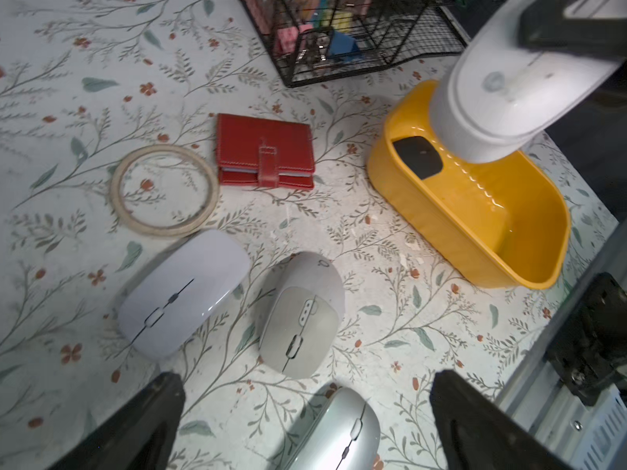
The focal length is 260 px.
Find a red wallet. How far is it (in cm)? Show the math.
Position in the image: (263, 152)
Edge pixels: (216, 148), (313, 155)
Apparent size = √((313 - 216)² + (155 - 148)²) = 97 px
Real size ≈ 10.2 cm
Depth = focal length × real size / apparent size = 260 × 10.2 / 97 = 27.3 cm
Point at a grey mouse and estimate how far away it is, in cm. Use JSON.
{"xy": [339, 444], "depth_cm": 20.9}
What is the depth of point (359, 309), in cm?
27.5
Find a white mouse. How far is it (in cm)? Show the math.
Position in the image: (305, 317)
Edge pixels: (272, 304), (338, 327)
Apparent size = √((338 - 272)² + (327 - 304)²) = 70 px
Real size ≈ 5.9 cm
Depth = focal length × real size / apparent size = 260 × 5.9 / 70 = 21.9 cm
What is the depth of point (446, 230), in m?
0.285
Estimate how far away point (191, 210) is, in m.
0.258
